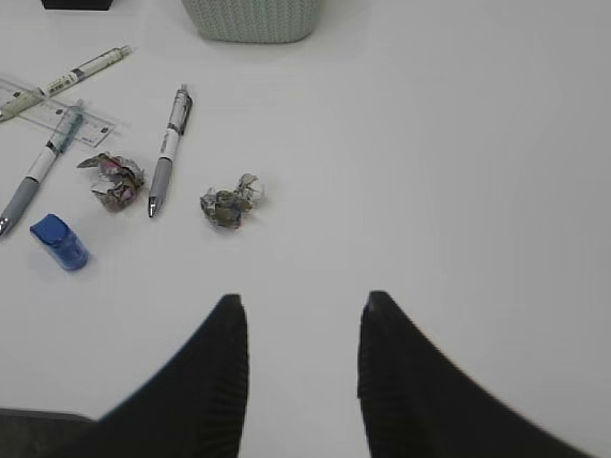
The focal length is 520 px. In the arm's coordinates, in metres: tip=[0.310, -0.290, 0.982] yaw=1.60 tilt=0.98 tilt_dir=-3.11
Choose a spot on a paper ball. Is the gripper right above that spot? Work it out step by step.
Paper ball: at (230, 202)
Going straight down, the gripper lands at: (298, 441)
Gap right in the image ≈ -0.048 m
Gap up in the image ≈ 0.161 m
Image right, in the arm's axes = (cos(yaw), sin(yaw)) = (cos(1.60), sin(1.60)) = (-0.029, 1.000)
Image up, in the arm's axes = (-sin(yaw), cos(yaw)) = (-1.000, -0.029)
Move = gap right × image right + gap up × image up = -0.048 × (-0.029, 1.000) + 0.161 × (-1.000, -0.029) = (-0.160, -0.053) m
Goal = tip + move = (0.310, -0.290) + (-0.160, -0.053) = (0.150, -0.343) m
Length of the move = √((-0.160)² + (-0.053)²) = 0.169 m
Lined up (within 0.02 m)? 0.169 ≥ 0.02, so no
